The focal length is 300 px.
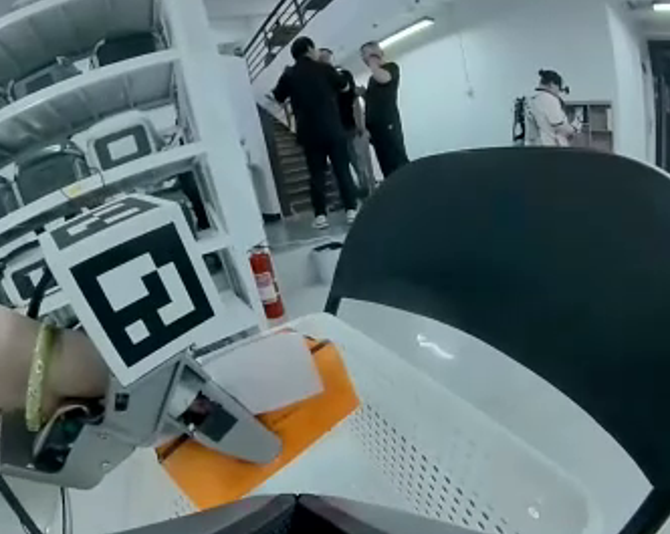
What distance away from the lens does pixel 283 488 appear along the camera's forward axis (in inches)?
13.32

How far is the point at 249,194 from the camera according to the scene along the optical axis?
1750 millimetres

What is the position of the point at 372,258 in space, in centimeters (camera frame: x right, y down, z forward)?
(4.8, -1.1, 39.9)

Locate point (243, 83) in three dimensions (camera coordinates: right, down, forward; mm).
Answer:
(-1040, -2273, 3522)

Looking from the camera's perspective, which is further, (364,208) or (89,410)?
(364,208)

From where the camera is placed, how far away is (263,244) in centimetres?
183.5

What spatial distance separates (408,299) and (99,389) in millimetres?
308

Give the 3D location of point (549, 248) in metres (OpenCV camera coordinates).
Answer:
(0.168, -0.021, 0.224)

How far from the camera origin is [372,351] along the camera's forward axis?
29.8 cm

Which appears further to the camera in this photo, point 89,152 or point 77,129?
point 77,129

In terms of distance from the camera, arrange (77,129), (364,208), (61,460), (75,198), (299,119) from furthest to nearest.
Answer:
1. (299,119)
2. (77,129)
3. (75,198)
4. (364,208)
5. (61,460)

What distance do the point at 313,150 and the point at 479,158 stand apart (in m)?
2.50

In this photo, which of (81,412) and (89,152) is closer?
(81,412)

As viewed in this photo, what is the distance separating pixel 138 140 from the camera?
3.821ft

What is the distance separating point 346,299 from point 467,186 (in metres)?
0.22

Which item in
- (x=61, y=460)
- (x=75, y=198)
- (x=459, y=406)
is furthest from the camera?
(x=75, y=198)

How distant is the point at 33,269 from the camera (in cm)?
102.1

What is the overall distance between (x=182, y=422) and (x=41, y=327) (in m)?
0.09

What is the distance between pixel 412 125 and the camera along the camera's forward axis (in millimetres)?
5053

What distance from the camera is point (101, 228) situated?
0.11 metres

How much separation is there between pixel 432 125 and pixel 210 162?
4.16 meters

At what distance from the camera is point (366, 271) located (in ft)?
1.34

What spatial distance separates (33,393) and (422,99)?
18.337ft
